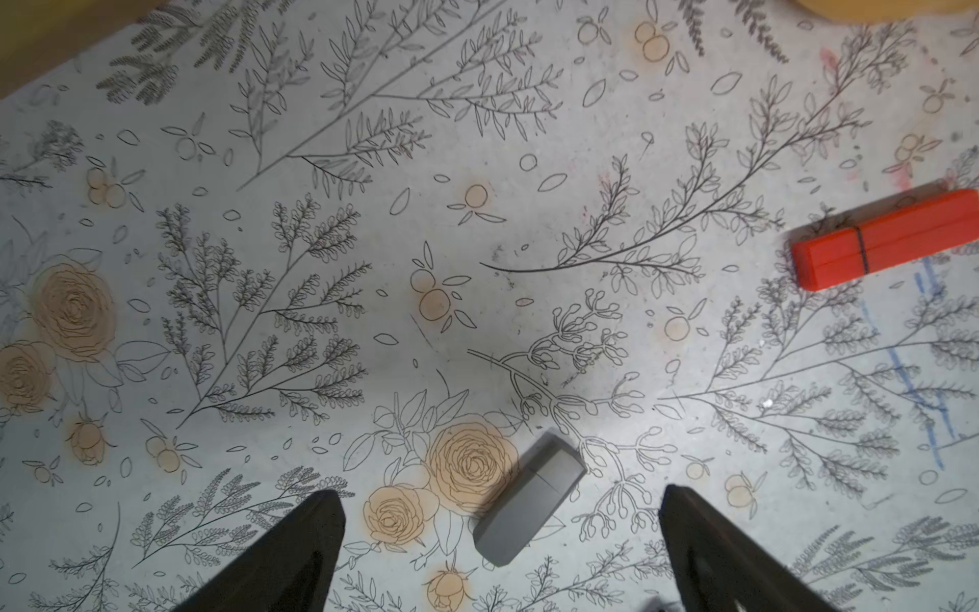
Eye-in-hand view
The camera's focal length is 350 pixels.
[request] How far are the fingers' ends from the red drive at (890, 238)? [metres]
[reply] The red drive at (890, 238) is 0.151 metres away.
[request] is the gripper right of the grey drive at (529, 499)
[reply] no
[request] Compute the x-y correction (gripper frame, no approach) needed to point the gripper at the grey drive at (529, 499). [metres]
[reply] It's 0.013 metres right and 0.036 metres down.
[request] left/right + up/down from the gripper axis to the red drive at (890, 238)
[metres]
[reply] Go 0.132 metres right and 0.056 metres up.
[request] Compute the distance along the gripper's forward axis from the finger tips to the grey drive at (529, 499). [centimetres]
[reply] Estimated 2.7 centimetres.
